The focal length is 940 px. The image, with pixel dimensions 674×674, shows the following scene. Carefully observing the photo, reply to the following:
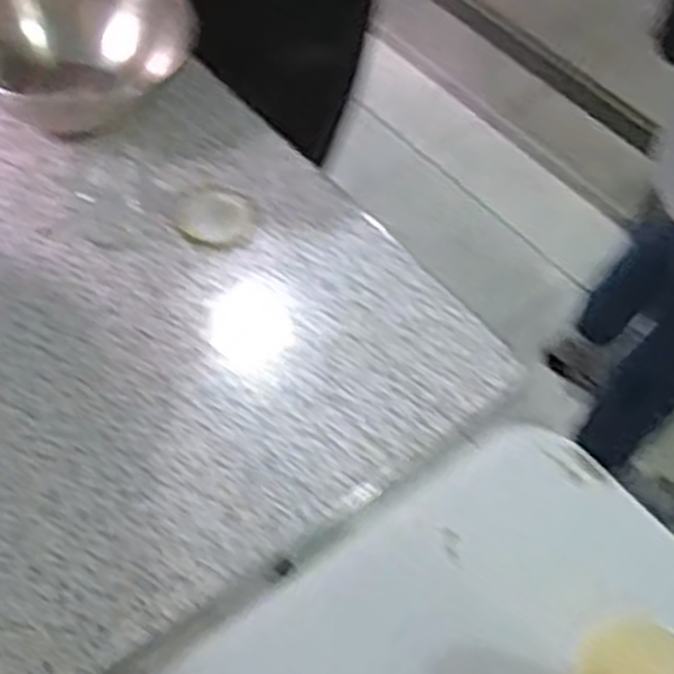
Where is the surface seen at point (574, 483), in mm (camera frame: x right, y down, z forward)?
(167, 106, 736)

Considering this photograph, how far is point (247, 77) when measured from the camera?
1054 mm

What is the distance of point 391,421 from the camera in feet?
2.61

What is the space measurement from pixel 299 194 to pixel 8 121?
30.4cm

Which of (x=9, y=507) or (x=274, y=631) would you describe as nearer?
(x=274, y=631)

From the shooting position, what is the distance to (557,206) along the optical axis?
1.86 m

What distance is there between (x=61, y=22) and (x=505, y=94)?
1.11m

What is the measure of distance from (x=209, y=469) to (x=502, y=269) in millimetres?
1063

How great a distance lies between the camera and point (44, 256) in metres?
0.84

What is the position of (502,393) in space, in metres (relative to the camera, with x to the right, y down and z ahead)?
(0.134, 0.047, 0.838)

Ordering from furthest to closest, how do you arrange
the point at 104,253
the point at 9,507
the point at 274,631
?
the point at 104,253 > the point at 9,507 > the point at 274,631

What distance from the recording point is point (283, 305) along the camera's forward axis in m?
0.84

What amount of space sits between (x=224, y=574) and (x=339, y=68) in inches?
24.91

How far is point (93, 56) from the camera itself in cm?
93.7

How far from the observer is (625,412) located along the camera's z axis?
139.1cm

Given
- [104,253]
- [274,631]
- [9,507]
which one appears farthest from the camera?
[104,253]

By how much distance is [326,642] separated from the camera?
0.62m

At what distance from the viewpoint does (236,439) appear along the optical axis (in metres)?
0.76

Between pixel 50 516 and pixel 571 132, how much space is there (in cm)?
139.0

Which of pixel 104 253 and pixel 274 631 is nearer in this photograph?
pixel 274 631

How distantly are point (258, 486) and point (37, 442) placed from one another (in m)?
0.18

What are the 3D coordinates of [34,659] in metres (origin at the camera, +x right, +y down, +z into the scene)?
(-0.212, 0.226, 0.637)
